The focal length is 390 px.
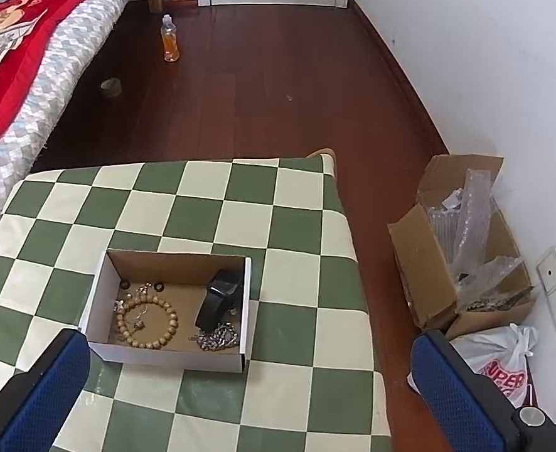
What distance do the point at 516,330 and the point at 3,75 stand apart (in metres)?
1.303

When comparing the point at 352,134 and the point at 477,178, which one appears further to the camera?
the point at 352,134

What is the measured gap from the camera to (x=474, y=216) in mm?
911

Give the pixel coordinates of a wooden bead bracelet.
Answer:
[147,318]

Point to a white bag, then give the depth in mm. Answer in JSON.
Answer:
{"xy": [504, 361], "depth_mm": 636}

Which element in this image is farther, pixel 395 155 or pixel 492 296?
pixel 395 155

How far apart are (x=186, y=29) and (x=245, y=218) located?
5.631ft

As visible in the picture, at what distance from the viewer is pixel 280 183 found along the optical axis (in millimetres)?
600

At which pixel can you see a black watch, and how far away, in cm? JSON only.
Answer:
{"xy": [219, 295], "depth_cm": 42.2}

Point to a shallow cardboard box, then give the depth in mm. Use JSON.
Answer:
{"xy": [179, 263], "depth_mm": 445}

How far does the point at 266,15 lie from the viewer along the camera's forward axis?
6.541 ft

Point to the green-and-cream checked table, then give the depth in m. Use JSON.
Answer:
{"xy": [203, 449], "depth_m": 0.363}

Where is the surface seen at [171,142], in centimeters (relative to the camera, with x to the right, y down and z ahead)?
(-36.5, -29.0, 128.2)

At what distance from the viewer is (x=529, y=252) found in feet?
2.661

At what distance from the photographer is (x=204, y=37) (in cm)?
177.9

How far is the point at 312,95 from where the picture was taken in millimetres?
1499

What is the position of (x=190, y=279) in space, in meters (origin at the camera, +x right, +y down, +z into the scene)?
(-0.109, 0.067, 0.473)

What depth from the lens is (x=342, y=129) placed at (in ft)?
4.523

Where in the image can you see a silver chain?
(218, 337)

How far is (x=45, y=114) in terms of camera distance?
724mm

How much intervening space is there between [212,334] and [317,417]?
156 mm

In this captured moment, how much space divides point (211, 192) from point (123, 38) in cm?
168.4

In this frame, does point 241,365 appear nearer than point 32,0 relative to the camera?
Yes
